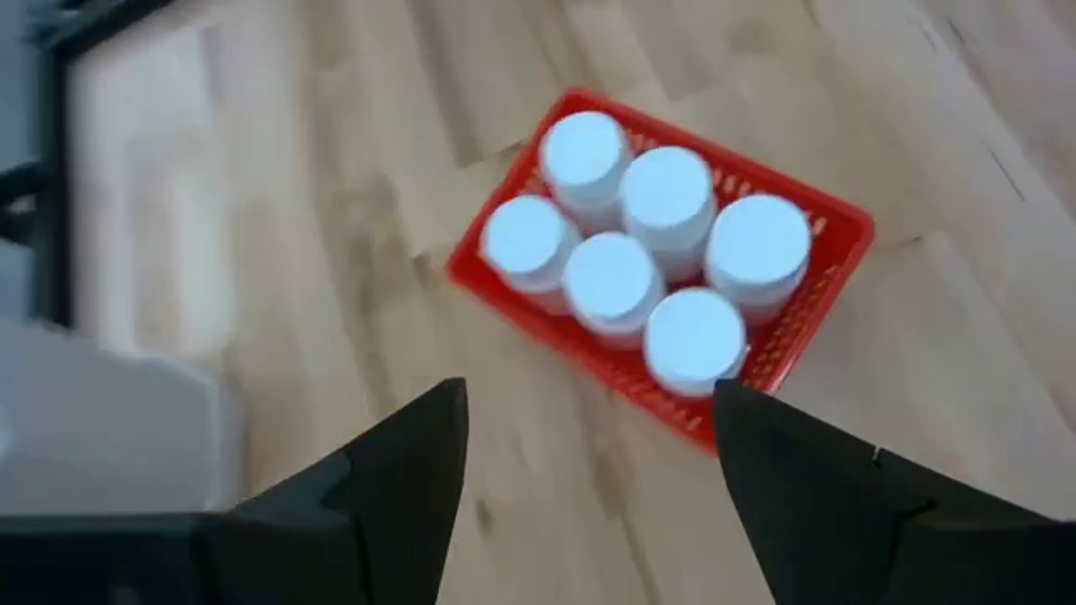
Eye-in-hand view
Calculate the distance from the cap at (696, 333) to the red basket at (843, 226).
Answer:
About 7.8 centimetres.
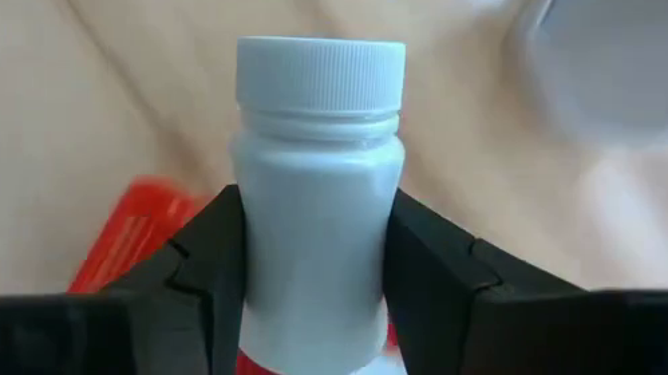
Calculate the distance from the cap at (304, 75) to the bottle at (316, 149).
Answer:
About 1.3 centimetres.
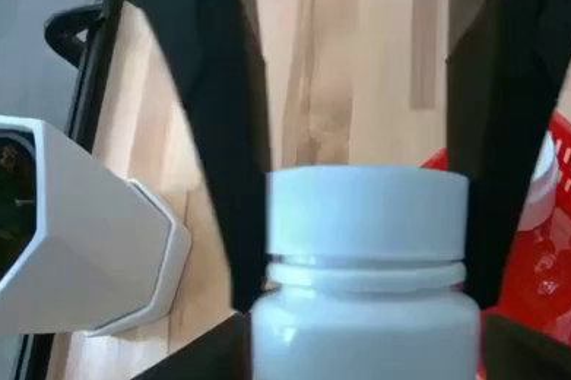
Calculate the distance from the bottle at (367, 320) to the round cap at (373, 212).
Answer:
About 1.7 centimetres.
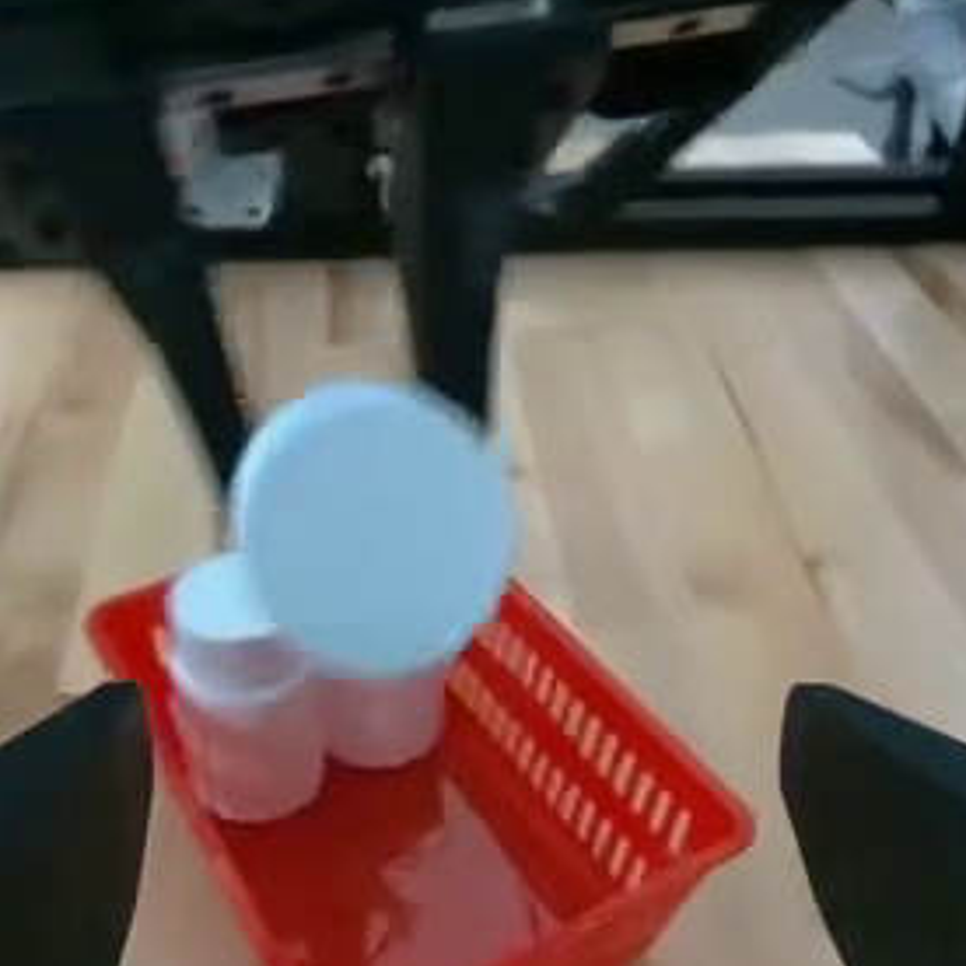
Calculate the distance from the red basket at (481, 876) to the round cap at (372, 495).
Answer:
About 20.5 centimetres.
